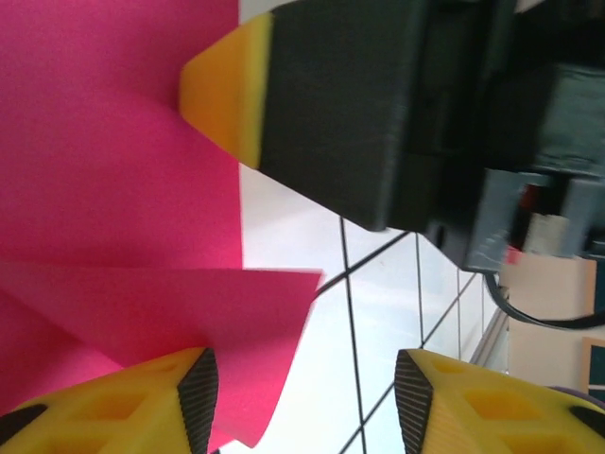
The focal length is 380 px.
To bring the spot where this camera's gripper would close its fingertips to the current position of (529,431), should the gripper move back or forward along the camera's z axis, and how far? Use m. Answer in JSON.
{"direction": "back", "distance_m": 0.036}

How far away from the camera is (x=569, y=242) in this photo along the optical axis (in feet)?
0.249

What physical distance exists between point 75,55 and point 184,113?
3.0 cm

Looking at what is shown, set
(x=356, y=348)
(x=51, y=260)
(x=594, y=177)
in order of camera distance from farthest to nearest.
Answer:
(x=356, y=348), (x=51, y=260), (x=594, y=177)

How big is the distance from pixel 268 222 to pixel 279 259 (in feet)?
0.057

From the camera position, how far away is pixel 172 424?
66 mm

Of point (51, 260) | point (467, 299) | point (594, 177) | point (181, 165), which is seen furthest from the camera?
point (467, 299)

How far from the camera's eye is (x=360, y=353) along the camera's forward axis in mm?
221

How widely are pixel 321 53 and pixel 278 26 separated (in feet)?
0.039

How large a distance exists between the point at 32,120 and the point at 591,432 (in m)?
0.127

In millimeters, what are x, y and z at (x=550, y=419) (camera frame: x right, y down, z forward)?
(41, 31, 60)

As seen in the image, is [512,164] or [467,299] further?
[467,299]

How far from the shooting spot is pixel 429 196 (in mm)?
92

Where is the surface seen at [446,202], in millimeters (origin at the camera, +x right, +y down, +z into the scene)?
(37, -7, 94)

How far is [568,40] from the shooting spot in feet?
0.239

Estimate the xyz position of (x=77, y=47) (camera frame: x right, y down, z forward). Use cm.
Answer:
(-5.7, -4.6, 9.5)

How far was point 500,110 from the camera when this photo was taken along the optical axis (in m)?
0.079

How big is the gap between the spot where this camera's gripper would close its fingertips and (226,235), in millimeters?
61

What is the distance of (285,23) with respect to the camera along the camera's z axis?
0.080m

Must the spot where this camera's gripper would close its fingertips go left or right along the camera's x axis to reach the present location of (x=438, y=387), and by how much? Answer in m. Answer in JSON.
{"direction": "right", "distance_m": 0.025}

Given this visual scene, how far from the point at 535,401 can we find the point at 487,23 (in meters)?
0.077

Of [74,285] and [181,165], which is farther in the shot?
[181,165]

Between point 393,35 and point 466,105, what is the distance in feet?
0.086

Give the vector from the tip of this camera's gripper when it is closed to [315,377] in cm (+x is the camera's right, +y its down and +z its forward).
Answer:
(0.6, 4.0, 9.2)

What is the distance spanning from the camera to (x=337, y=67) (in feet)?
0.258

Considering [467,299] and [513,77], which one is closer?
[513,77]

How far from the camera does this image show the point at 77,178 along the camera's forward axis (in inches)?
3.82
